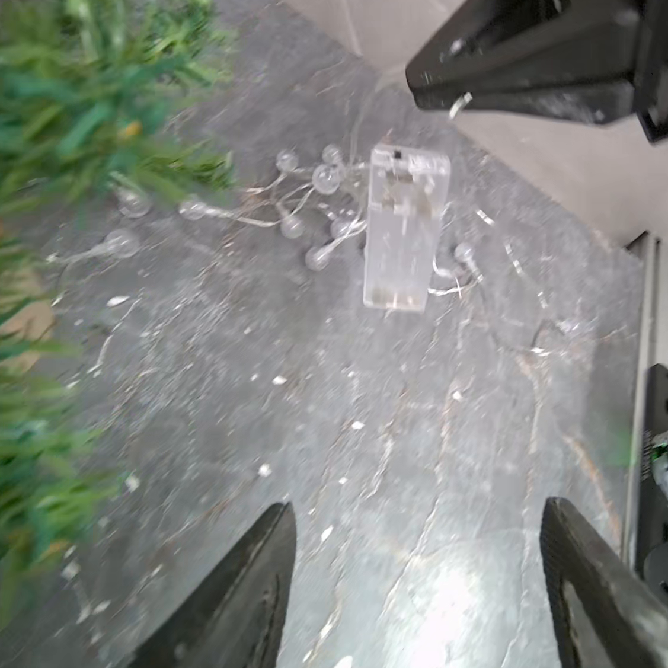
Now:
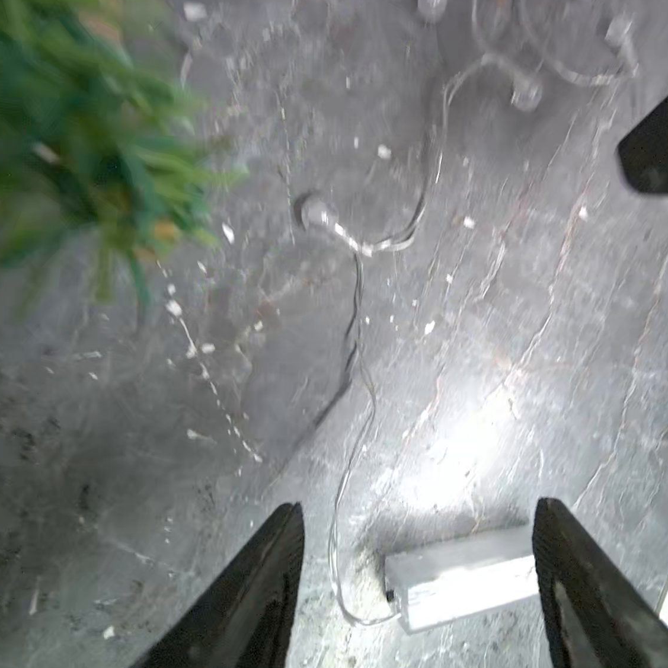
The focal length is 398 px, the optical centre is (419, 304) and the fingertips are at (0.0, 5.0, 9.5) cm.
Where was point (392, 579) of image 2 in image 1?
out of view
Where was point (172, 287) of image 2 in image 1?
[71, 549]
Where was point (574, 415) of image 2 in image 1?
[476, 592]
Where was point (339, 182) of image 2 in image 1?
[239, 414]
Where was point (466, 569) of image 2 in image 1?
out of view
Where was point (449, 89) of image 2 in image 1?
[333, 318]
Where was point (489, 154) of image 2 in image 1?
[371, 364]
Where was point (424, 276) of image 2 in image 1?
[319, 483]
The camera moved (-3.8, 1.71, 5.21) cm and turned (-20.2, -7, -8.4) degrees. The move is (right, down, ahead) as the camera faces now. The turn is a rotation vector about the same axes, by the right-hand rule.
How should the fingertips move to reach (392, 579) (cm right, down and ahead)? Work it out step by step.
Same point in image 1: out of view, so can't triangulate
Estimated depth: about 16.5 cm
Right of the camera: about -1.1 cm
Down from the camera: about 10.7 cm
From the fingertips = (right, down, depth) - fingertips = (-1.1, 10.7, 16.5) - (0.0, 5.0, 9.5) = (-1.1, 5.7, 7.0) cm
Between the fingers? no
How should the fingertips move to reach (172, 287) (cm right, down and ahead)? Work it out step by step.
Same point in image 1: (71, 549)
Lens distortion: small, but non-square pixels can throw off triangulation
Estimated depth: about 16.5 cm
Right of the camera = (x - centre x) * depth / focal length = (172 - 419) * 16.5 / 398 = -10.2 cm
Down from the camera = (y - centre y) * depth / focal length = (287 - 304) * 16.5 / 398 = -0.7 cm
From the fingertips = (right, down, depth) - fingertips = (-10.2, -0.7, 16.5) - (0.0, 5.0, 9.5) = (-10.2, -5.7, 7.0) cm
Between the fingers? no
